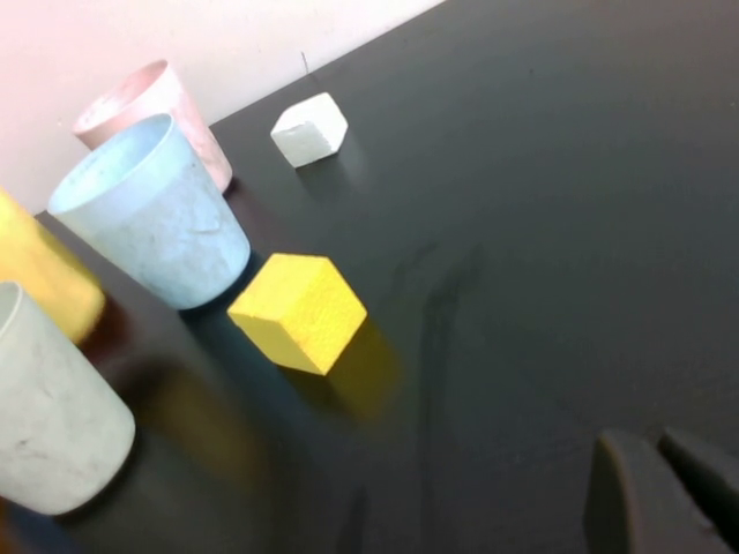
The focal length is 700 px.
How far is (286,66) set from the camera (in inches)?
21.94

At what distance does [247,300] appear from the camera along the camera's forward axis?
266mm

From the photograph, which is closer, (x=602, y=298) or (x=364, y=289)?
(x=602, y=298)

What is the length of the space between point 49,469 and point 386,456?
5.01 inches

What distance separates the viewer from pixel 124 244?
0.313m

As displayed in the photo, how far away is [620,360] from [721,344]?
27 mm

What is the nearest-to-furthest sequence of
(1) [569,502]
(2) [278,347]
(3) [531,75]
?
(1) [569,502] → (2) [278,347] → (3) [531,75]

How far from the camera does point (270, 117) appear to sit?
49.9 cm

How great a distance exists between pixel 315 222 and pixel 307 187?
40 mm

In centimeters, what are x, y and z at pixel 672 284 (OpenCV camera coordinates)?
(9.5, 0.0, 21.5)

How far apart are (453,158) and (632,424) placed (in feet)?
0.548

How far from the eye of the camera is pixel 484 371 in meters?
0.228

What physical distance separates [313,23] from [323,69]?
1.93 inches

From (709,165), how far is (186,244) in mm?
217

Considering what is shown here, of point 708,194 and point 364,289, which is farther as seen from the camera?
point 364,289

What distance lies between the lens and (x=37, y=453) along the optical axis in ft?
0.827

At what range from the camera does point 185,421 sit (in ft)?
0.943

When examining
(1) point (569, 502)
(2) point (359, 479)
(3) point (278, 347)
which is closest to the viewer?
(1) point (569, 502)

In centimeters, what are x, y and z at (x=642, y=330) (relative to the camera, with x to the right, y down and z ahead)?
(8.4, 1.4, 20.9)

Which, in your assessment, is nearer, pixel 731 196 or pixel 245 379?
pixel 731 196

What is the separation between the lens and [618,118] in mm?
282

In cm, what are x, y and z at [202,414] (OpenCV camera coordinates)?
(-6.4, 5.3, 28.5)

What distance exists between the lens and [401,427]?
22.9 centimetres
